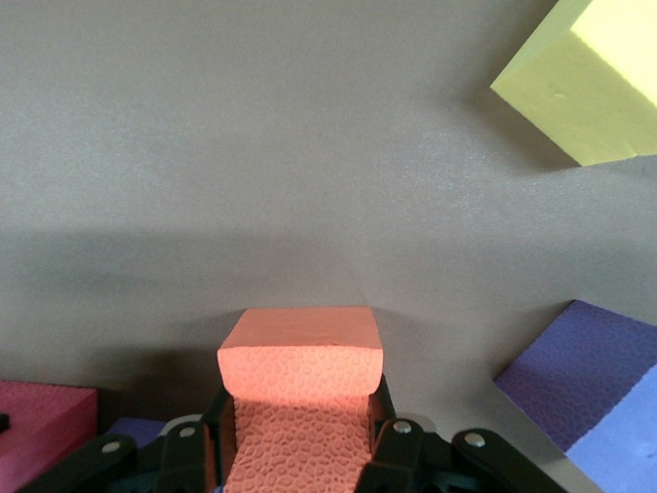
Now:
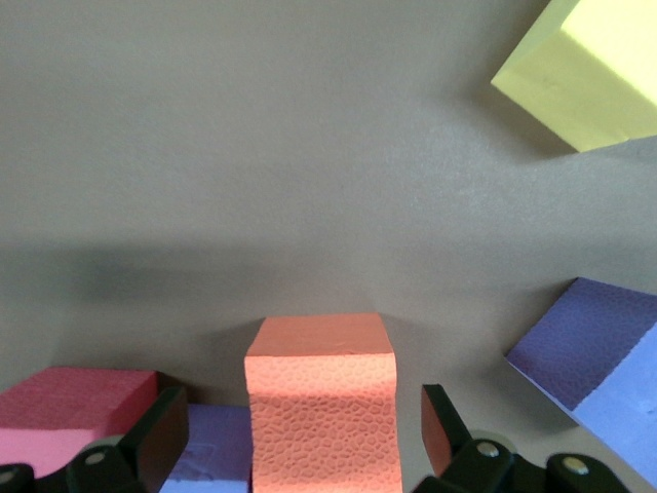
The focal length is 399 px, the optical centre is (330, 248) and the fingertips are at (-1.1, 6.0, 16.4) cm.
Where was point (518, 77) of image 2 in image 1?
[521, 82]
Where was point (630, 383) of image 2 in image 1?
[629, 424]
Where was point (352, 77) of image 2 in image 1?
[341, 75]
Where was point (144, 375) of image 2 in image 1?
[81, 394]
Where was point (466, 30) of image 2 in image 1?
[466, 29]
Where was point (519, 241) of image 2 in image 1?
[514, 258]
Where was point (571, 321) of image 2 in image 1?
[566, 348]
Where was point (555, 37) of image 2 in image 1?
[564, 40]
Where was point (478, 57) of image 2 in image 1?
[478, 59]
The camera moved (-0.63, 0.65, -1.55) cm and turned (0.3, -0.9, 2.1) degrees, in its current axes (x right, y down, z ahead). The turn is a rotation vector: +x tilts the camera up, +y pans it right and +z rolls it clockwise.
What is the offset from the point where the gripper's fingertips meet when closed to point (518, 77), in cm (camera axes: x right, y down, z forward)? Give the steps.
In image 1: (521, 82)
Lens distortion: small
Corrected for the turn = (521, 82) rotated by (-0.3, 0.9, -2.1) degrees = (522, 76)
Disparity in x = 522 - 518 = 4 px, too small to triangulate
Estimated depth ≈ 18.4 cm
Right of the camera ≈ 8.8 cm
Down from the camera ≈ -8.0 cm
Offset = (right, down, depth) - fingertips = (8.8, -8.0, 18.4) - (-1.1, 6.0, 16.4) = (9.9, -14.0, 2.0) cm
Between the fingers? no
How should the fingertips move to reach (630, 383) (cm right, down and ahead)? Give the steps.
In image 1: (629, 424)
Lens distortion: small
Corrected for the turn = (629, 424) rotated by (-0.3, 0.9, -2.1) degrees = (646, 417)
Disparity in y = 417 - 383 = 34 px
Pixels from centre = 417 - 248 = 169 px
Depth = (focal length * move down - pixels from centre * move ahead) / disparity = (399 * 0.65 - 169 * (-1.55)) / 34 = (259.35 - (-261.95)) / 34 = 521.3 / 34 = 15.3 cm
Right of the camera ≈ 11.7 cm
Down from the camera ≈ 5.3 cm
Offset = (right, down, depth) - fingertips = (11.7, 5.3, 15.3) - (-1.1, 6.0, 16.4) = (12.8, -0.7, -1.1) cm
Between the fingers? no
